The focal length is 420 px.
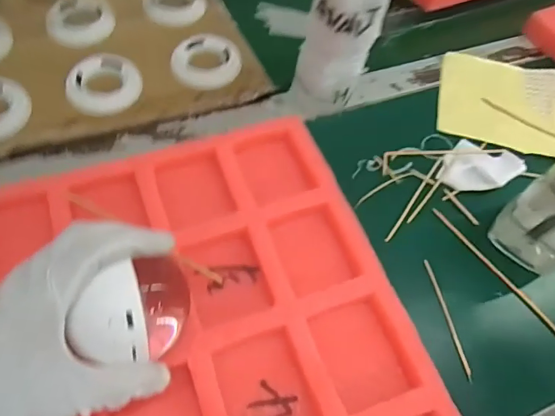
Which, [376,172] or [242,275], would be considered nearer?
[242,275]

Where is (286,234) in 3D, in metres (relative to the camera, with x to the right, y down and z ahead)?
(0.006, 0.020, 0.319)

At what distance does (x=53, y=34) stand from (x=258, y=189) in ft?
0.978

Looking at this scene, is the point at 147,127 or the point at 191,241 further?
the point at 147,127

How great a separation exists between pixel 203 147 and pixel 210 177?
3.0 centimetres

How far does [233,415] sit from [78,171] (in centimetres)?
22.2

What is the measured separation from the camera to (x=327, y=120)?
425mm

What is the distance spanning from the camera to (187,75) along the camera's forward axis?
0.417 meters

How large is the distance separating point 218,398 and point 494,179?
12.10 inches

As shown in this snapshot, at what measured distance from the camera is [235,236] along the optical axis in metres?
0.317

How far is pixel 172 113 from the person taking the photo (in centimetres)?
40.5

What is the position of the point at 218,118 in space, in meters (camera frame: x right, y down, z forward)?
(-0.059, -0.089, 0.413)

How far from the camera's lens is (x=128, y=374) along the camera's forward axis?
0.726 ft

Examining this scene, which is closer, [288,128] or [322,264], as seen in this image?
[322,264]

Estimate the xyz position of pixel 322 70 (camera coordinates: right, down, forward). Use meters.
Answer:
(0.040, -0.123, 0.383)

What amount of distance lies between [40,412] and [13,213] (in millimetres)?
162

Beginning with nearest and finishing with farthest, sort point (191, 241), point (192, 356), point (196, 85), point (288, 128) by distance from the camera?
point (192, 356), point (191, 241), point (288, 128), point (196, 85)

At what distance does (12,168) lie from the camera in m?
0.330

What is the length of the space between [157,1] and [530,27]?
0.439 metres

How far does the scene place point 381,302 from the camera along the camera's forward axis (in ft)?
0.991

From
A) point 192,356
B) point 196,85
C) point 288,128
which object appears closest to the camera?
point 192,356

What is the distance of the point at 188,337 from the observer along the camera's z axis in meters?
0.269

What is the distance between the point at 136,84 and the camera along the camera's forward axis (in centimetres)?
41.0
